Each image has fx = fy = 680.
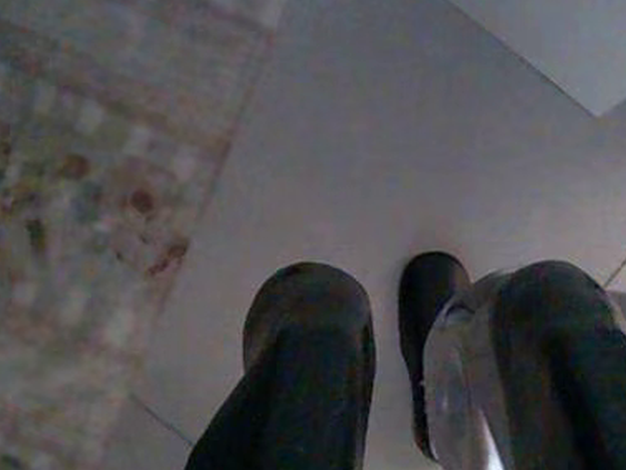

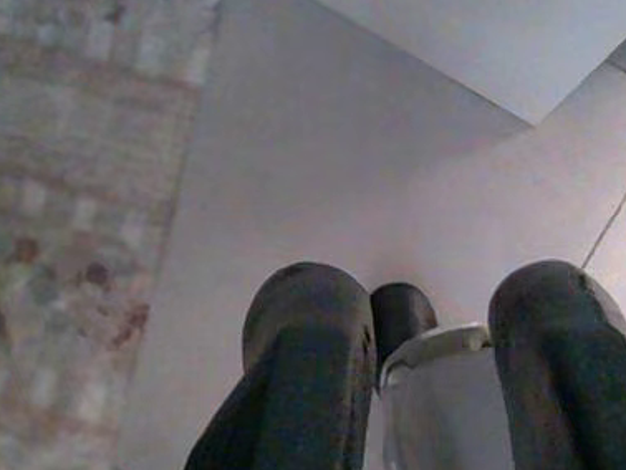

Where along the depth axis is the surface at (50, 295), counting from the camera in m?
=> 0.663
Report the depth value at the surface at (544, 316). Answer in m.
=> 0.079
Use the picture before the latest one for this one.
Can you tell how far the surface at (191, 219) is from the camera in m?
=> 0.652
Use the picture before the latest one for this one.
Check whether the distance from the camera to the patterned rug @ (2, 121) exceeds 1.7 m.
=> no
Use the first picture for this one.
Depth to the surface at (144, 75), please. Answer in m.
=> 0.659
